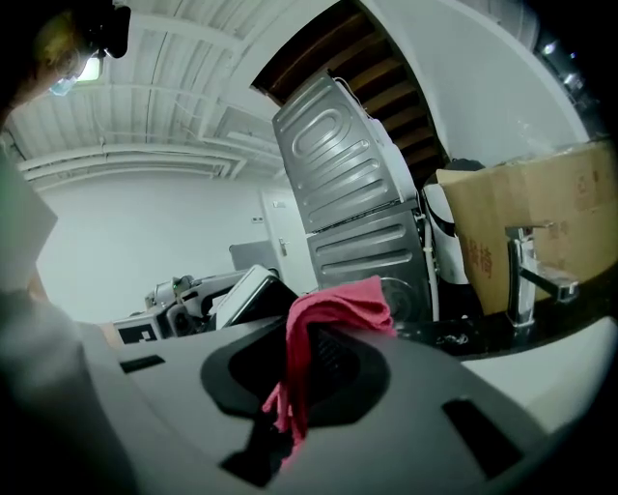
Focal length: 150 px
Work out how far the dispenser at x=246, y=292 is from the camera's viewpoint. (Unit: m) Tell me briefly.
0.11m.

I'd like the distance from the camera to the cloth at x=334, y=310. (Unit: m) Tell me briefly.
About 0.09m from the camera.

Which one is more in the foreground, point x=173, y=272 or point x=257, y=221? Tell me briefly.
Point x=173, y=272 is in front.

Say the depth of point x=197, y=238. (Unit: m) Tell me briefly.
It's roughly 1.62m from the lens.

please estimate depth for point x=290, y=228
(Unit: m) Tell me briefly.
2.68m.

